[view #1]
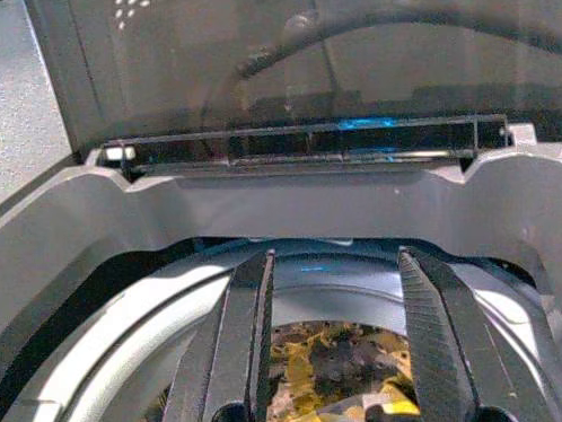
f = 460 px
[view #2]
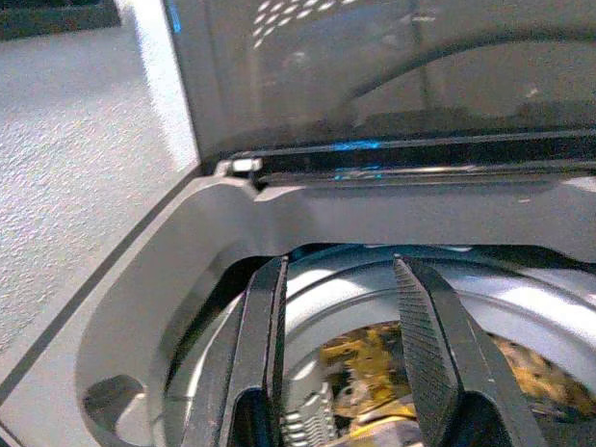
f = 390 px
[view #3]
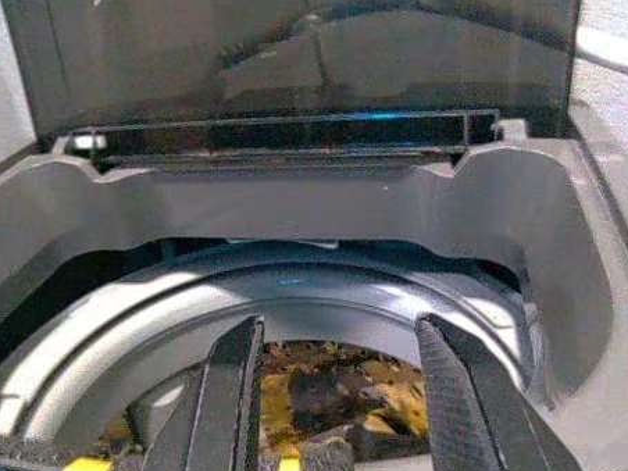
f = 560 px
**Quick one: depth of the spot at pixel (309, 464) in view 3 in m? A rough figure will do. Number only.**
0.18

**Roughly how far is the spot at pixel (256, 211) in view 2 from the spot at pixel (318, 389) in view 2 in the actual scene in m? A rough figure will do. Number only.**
0.29

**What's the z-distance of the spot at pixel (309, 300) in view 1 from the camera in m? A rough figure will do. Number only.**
0.49

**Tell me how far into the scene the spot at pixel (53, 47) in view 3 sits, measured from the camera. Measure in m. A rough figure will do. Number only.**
0.45

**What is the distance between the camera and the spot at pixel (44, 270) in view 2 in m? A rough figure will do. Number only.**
0.40

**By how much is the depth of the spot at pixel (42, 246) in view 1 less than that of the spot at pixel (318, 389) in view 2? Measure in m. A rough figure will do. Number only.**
0.15

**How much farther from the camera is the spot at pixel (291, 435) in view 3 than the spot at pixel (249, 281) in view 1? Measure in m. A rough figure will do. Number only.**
0.65

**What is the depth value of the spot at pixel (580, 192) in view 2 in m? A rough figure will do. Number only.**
0.29

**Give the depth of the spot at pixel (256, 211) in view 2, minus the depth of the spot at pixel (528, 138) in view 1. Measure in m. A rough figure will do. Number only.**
0.07

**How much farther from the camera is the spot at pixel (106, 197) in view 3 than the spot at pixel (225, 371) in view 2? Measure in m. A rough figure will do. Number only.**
0.39

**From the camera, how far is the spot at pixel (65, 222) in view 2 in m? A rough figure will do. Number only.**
0.42

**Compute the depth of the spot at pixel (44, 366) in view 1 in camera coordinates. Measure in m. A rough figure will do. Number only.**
0.39

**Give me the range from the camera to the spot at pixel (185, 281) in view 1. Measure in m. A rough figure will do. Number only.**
0.47

